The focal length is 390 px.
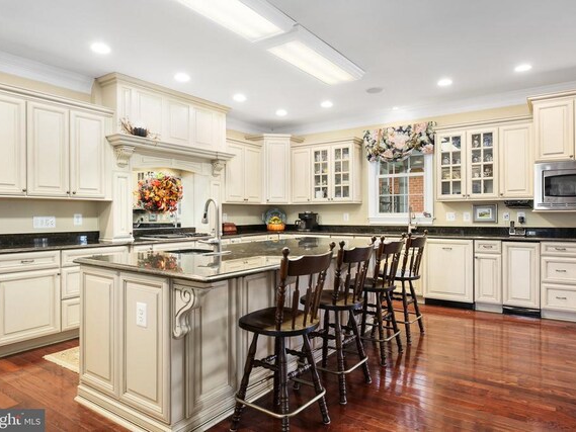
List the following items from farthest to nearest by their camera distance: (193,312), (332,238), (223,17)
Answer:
(332,238) → (223,17) → (193,312)

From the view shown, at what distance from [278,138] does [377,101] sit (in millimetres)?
1836

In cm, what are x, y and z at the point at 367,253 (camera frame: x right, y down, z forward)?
(55, 26, 267)

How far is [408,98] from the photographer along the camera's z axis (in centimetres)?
539

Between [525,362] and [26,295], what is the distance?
430 cm

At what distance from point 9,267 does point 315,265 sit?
9.51 feet

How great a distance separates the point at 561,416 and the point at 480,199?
10.6ft

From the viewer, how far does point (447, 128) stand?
5293 mm

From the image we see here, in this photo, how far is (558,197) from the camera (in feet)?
14.7

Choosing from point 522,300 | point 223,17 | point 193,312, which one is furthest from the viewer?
point 522,300

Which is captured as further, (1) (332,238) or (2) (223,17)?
(1) (332,238)

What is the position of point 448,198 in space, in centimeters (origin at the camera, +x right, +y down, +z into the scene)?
(220, -24, 529)

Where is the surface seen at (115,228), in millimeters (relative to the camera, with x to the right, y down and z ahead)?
(-1935, 136, 4469)

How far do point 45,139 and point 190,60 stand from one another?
165 cm

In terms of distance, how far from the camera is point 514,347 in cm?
349

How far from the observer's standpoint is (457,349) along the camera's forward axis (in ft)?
11.3

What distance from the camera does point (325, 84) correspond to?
468 cm

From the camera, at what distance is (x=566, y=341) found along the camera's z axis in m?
3.65

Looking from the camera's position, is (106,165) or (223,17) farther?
(106,165)

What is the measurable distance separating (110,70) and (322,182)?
3.46 meters

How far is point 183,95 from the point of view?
5.09 meters

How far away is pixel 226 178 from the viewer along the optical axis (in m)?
6.04

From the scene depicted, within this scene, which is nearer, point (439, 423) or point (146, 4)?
point (439, 423)
